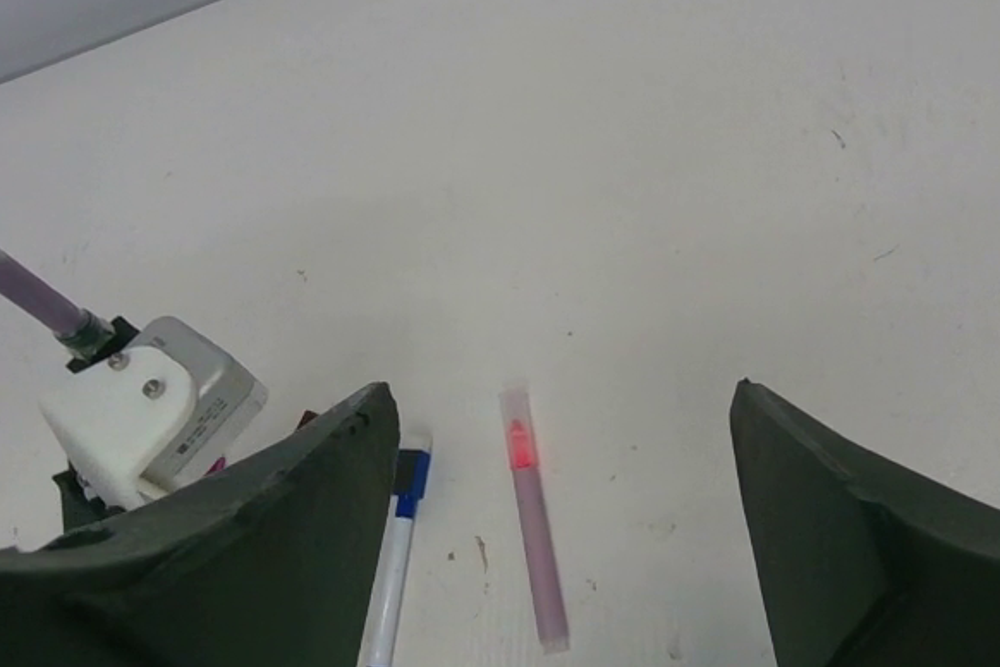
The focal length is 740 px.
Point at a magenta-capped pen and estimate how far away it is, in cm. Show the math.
Pixel: (548, 611)
Edge pixels: (511, 386), (556, 650)
Size in the image = √((556 − 511)² + (650 − 386)²) = 268 px
Actual size ≈ 12.4 cm
Distance from the camera = focal length × actual size ÷ size in the image = 740 × 12.4 ÷ 268 = 34.2 cm
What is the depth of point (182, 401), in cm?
22.4
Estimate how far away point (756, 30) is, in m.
0.42
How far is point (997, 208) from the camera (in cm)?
33.0
